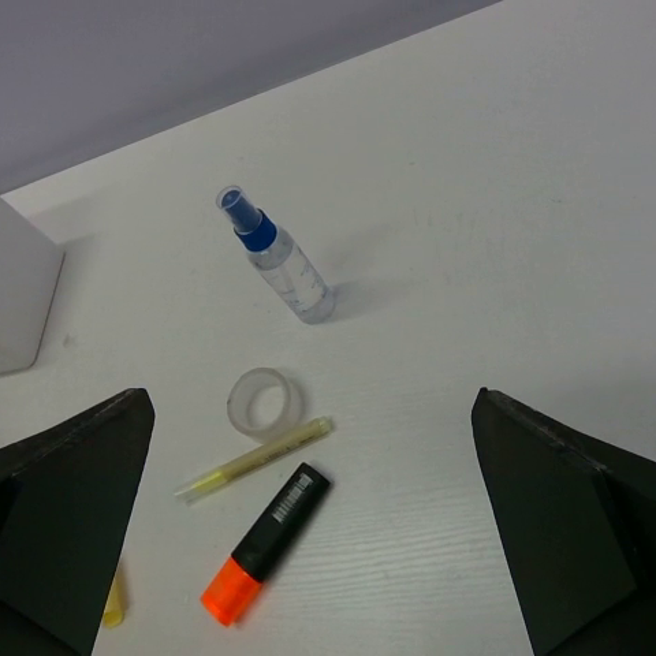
Measured side to side, is the blue-capped bottle at x=275, y=253 larger than 2 cm? Answer: Yes
What's the z-distance of the yellow marker at x=320, y=427 from the camera (centimeters)? Answer: Approx. 35.6 cm
Please report the distance between the lens and the blue-capped bottle at x=275, y=253. (Unit: centimeters) Answer: Approx. 33.7 cm
